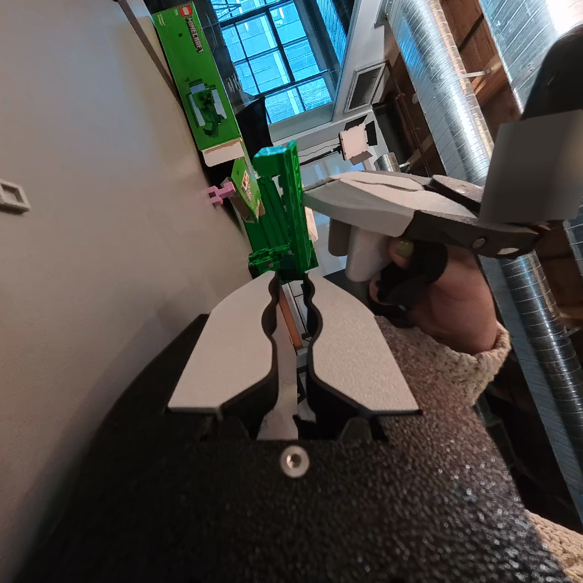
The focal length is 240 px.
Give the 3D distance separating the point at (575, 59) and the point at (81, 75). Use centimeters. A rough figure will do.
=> About 26 centimetres.
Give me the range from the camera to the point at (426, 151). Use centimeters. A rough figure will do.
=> Somewhere near 333 centimetres.
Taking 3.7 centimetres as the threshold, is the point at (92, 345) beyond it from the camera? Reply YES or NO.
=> YES.
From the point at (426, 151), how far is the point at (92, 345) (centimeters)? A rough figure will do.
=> Straight line: 422 centimetres.
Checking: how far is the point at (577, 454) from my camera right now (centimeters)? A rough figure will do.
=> Somewhere near 228 centimetres.
